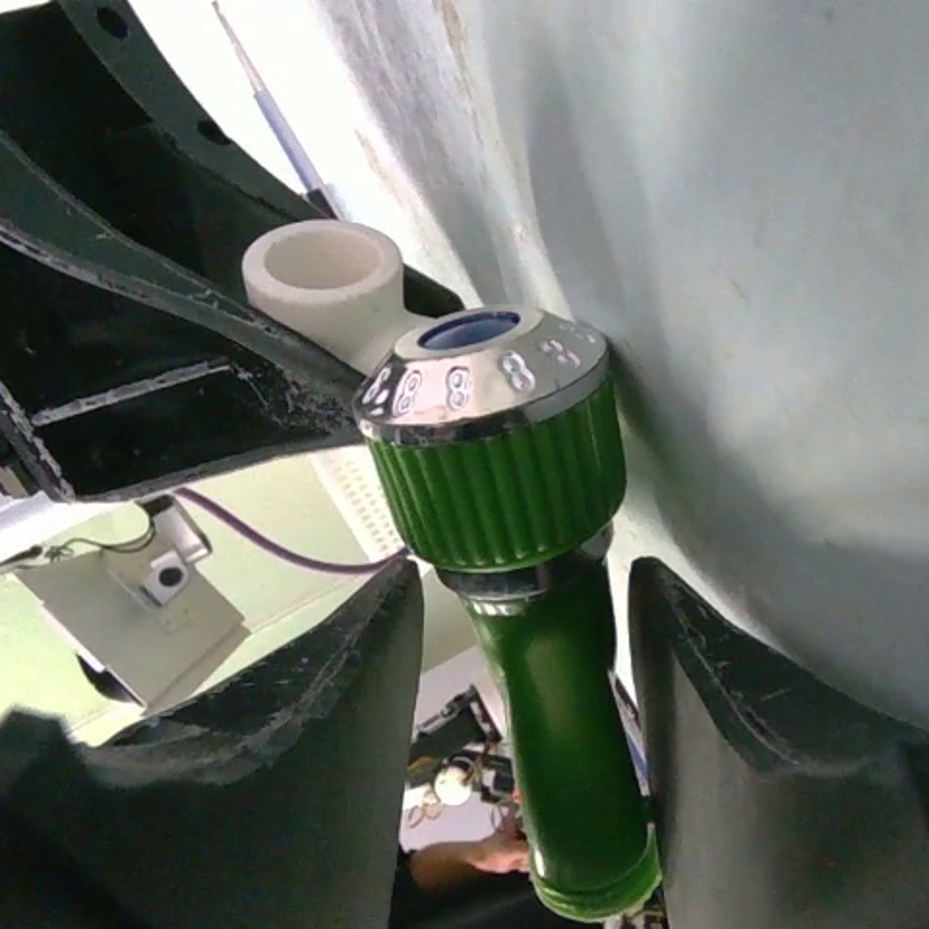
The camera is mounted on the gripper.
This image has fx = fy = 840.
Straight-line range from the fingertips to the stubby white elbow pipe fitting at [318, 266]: 8.2 cm.
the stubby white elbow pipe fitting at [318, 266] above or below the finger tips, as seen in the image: Above.
